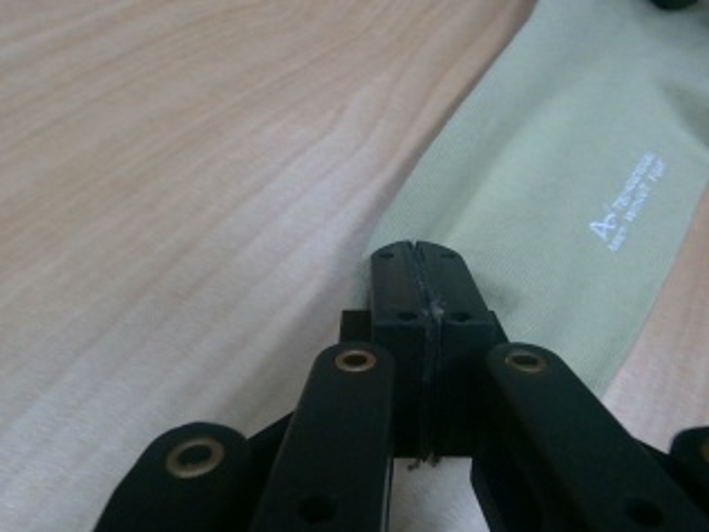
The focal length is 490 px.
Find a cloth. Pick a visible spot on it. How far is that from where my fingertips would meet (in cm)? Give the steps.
Where the fingertips would meet: pixel (408, 300), depth ≈ 11.4 cm
Cloth: pixel (569, 162), depth ≈ 14.0 cm
Ahead = object depth - fingertip depth = 14.0 - 11.4 = 2.6 cm
Right of the fingertips ≈ 4.9 cm
Down from the fingertips ≈ -3.8 cm
Distance = √(ahead² + right² + down²) = √(2.6² + 4.9² + (-3.8)²) = 6.7 cm
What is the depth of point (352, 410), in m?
0.061
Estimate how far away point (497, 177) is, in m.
0.129
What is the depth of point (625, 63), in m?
0.164
